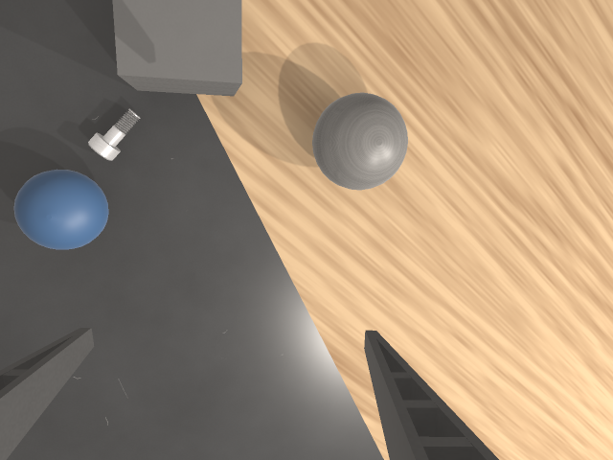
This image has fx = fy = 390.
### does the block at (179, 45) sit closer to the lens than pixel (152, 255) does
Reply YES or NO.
YES

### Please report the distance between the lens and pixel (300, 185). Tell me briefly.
261 mm, roughly.

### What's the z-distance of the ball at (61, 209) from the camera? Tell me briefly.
Estimated at 191 mm.

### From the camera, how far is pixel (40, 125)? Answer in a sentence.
Pixel (40, 125) sits about 217 mm away.

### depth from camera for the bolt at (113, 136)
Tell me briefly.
217 mm, roughly.

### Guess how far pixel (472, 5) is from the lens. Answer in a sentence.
Its depth is about 265 mm.

